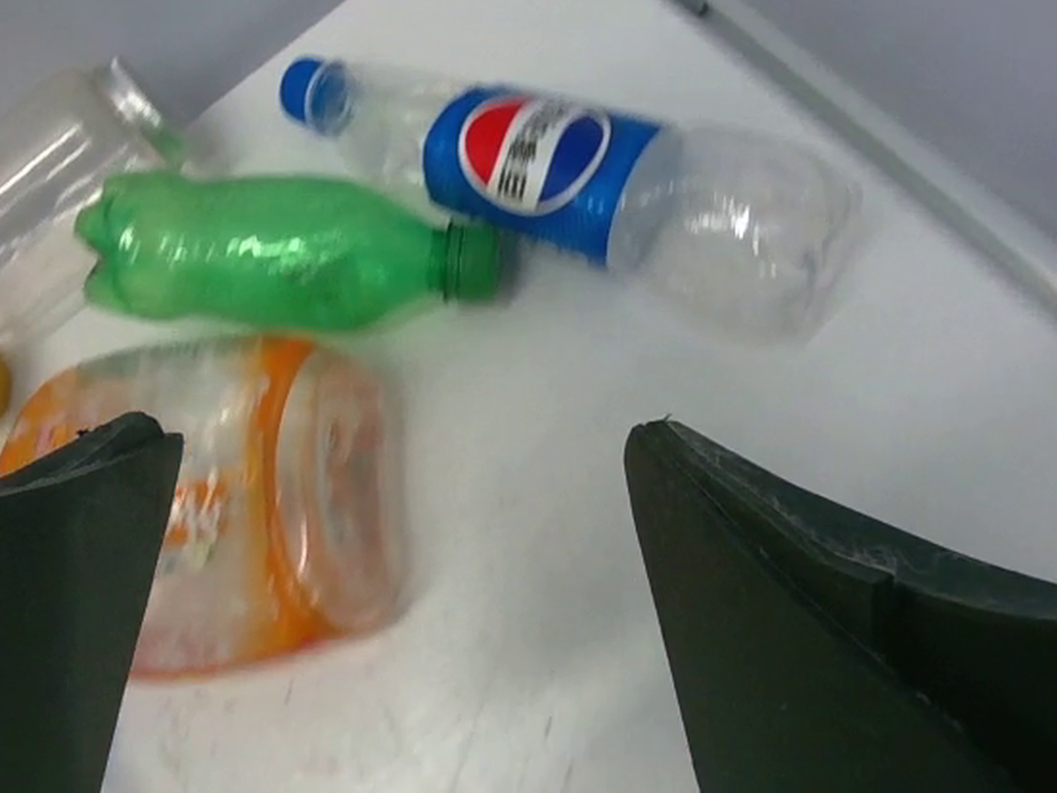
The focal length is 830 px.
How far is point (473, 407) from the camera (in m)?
0.319
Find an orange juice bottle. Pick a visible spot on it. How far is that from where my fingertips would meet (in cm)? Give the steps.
Where the fingertips would meet: pixel (398, 434), depth ≈ 14.9 cm
Orange juice bottle: pixel (276, 567), depth ≈ 26.1 cm
Ahead = object depth − fingertip depth = 26.1 − 14.9 = 11.2 cm
Right of the fingertips ≈ -4.0 cm
Down from the fingertips ≈ 5.6 cm
Straight-line distance = √(ahead² + right² + down²) = √(11.2² + (-4.0)² + 5.6²) = 13.1 cm
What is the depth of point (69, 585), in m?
0.106
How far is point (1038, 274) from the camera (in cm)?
28.8
